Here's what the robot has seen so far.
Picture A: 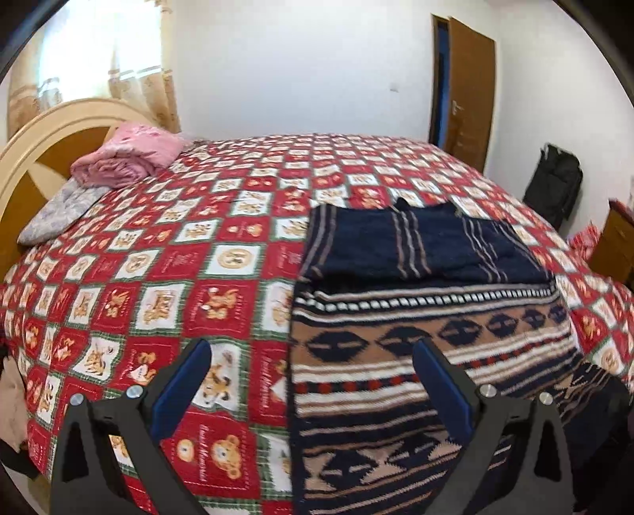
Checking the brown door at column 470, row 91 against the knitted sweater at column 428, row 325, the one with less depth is the knitted sweater.
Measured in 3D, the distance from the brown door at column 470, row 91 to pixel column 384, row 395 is 102.9 inches.
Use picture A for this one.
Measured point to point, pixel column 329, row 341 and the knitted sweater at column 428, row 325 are 4.2 inches apart.
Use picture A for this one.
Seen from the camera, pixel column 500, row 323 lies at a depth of 8.6 inches.
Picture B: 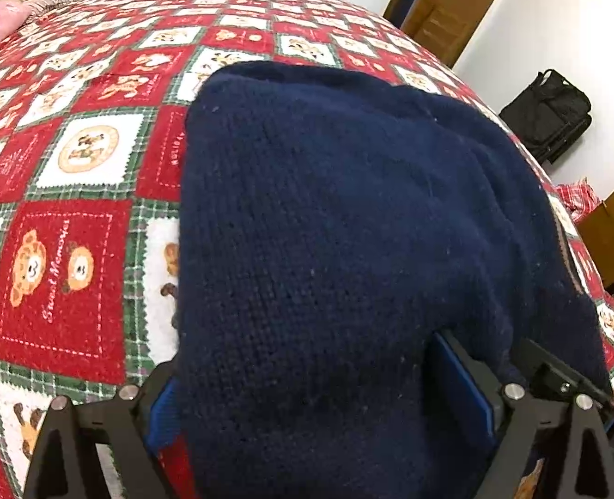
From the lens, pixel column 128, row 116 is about 6.3 inches away.
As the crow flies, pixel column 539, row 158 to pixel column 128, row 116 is 71.4 inches.
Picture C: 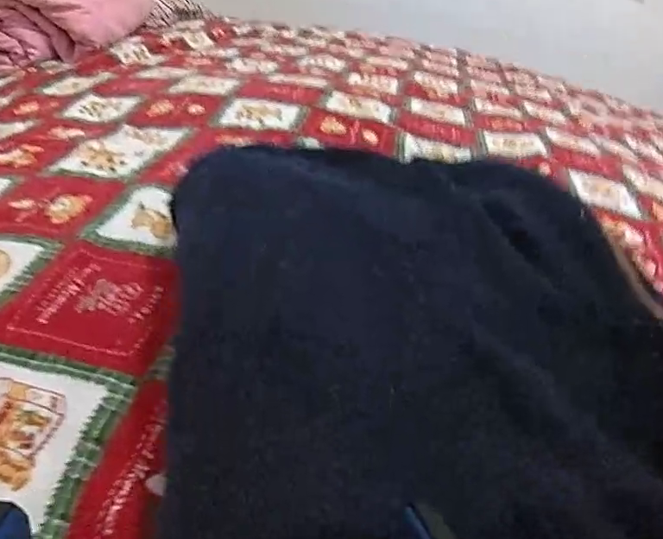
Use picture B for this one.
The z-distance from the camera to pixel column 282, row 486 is 2.4 inches.
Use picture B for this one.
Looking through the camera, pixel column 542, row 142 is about 43.0 inches away.
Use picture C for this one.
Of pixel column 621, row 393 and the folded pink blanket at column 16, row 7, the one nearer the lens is pixel column 621, row 393.
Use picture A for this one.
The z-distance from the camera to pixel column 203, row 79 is 56.0 inches.
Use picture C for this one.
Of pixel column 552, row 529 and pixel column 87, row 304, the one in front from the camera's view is pixel column 552, row 529.
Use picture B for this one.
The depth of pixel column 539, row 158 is 45.5 inches.
